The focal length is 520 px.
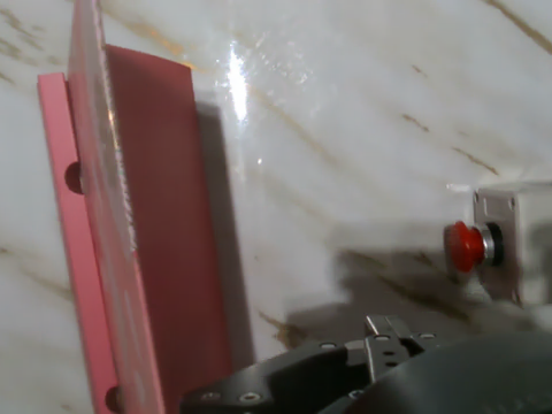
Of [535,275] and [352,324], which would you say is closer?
[535,275]

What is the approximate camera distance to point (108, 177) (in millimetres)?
204

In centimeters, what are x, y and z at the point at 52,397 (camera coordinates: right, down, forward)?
(-16.5, 14.1, 39.3)

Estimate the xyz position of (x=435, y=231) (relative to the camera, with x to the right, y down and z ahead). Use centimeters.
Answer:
(11.6, 1.8, 37.4)

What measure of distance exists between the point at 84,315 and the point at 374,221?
212mm

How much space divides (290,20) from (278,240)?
0.155 metres

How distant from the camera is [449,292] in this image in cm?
37.9

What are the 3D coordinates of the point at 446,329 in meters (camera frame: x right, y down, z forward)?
(0.127, 0.091, 0.382)

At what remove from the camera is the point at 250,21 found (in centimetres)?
36.2

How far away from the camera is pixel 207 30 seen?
14.31 inches

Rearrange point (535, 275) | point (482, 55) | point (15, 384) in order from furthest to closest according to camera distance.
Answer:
point (15, 384) → point (482, 55) → point (535, 275)

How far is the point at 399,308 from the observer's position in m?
0.381

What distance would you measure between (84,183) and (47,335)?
0.415ft

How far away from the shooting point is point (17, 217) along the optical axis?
379 millimetres

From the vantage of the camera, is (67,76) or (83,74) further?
(67,76)

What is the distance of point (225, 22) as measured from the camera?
0.363m

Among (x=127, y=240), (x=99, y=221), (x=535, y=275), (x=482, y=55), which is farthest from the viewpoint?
(x=482, y=55)

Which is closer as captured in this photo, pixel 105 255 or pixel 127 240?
pixel 127 240

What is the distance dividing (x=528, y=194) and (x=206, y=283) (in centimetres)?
21.5

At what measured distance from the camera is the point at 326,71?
1.195 ft

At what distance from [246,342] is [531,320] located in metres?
0.212

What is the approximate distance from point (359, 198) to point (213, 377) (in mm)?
162

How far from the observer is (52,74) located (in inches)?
13.44
